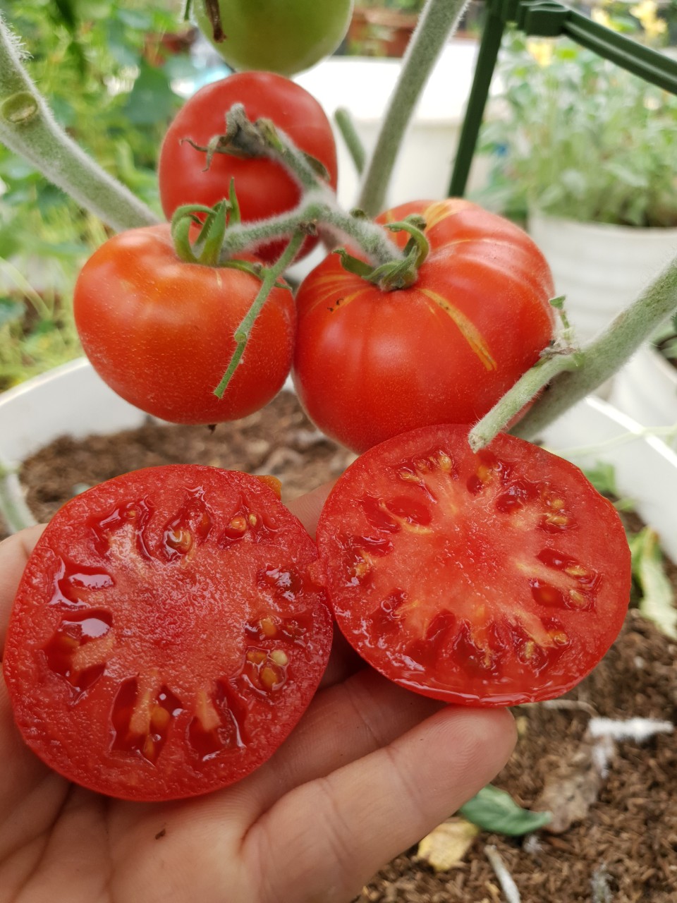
I'm about to grab the sliced tomato half @ (474, 567). How wide is it? In inches, please. Answer in JSON. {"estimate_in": 2.6}
How wide is the ribbed red tomato @ (423, 329), for grasping purposes? In inches, please. Answer in JSON. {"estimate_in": 2.8}
Checking: how far is the ribbed red tomato @ (423, 329) from the dry leaf fragment @ (575, 784)? In inches, please. Answer in JSON. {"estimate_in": 5.6}
